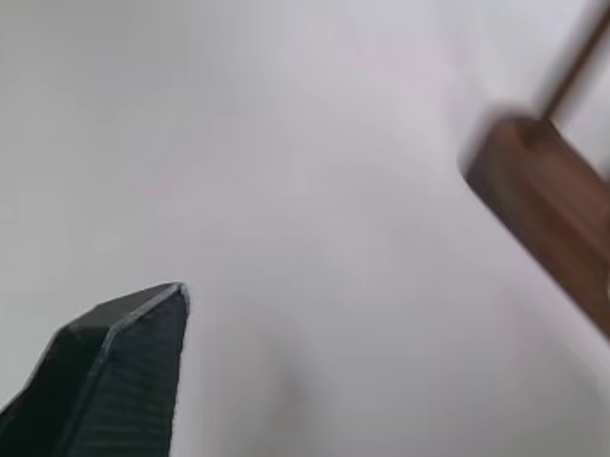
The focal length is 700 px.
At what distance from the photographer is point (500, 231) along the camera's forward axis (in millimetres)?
203

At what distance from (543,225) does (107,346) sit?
0.145 meters

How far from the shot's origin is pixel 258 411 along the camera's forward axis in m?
0.150

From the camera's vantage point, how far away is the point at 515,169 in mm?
193

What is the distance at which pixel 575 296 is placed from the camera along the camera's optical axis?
0.186 m

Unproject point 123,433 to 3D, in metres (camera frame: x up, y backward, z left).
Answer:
(-0.022, -0.075, 0.020)

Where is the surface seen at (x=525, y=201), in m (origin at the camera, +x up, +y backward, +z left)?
(0.008, -0.193, -0.061)

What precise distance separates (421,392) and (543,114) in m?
0.086

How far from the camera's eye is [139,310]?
87mm

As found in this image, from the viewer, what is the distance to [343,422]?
0.152 meters

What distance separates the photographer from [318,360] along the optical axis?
0.525ft

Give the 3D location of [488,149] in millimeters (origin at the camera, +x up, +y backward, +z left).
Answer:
(23, -200, -53)

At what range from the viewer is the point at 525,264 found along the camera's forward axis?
0.644ft

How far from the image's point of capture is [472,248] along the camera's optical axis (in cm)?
19.6
